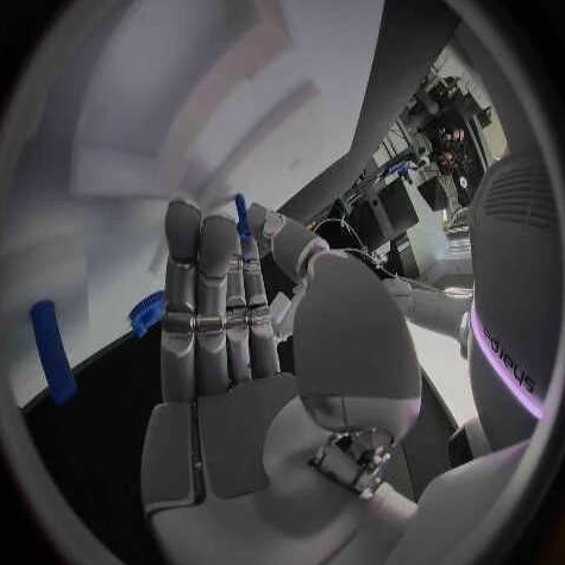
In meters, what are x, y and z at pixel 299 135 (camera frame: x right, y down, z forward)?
(0.013, -0.090, 0.102)

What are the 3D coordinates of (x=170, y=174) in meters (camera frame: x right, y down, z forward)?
(-0.057, -0.044, 0.062)

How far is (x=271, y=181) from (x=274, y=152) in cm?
3.9

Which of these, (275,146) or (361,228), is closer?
(275,146)

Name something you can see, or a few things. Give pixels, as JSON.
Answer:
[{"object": "thin blue pin", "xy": [242, 219]}, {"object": "long blue bar", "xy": [45, 349]}]

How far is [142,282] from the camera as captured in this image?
0.123m

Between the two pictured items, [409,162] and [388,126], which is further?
[409,162]

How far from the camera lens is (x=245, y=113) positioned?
2.40 inches

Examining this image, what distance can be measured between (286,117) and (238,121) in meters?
0.033

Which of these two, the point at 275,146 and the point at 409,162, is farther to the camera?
the point at 409,162

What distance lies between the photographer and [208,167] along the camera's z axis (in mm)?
78

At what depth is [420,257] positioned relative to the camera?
2425 millimetres

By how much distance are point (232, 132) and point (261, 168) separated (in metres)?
0.047

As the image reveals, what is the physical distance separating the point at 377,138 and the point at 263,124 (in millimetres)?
262

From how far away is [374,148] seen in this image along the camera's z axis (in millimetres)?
249

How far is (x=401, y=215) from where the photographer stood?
892mm

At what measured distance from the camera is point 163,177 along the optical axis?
0.199 ft

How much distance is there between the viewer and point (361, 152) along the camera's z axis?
0.779 feet
